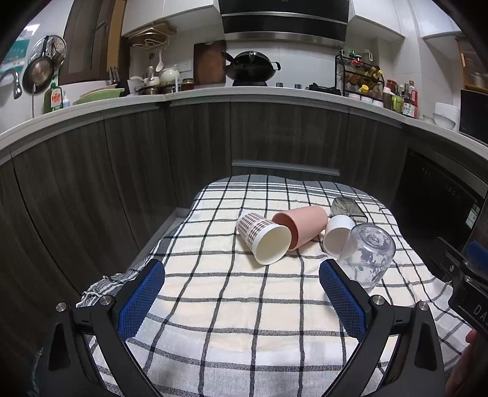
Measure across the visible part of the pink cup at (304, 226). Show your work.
True size ≈ 6.7 cm
Edge pixels: (294, 208), (312, 239)
Size in pixels = √((312 − 294)² + (239 − 208)²) = 36 px
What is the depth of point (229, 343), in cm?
19.1
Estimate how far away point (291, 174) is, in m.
0.969
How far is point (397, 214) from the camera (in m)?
0.824
